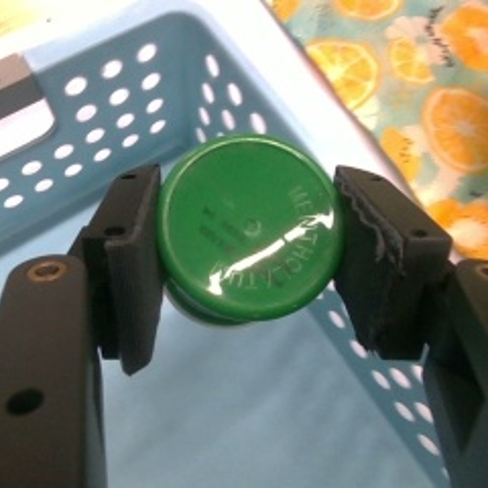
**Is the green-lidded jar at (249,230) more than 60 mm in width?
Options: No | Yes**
No

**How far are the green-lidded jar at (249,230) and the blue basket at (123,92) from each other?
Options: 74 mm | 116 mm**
116 mm

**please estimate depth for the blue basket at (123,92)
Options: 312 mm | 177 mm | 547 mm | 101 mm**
177 mm

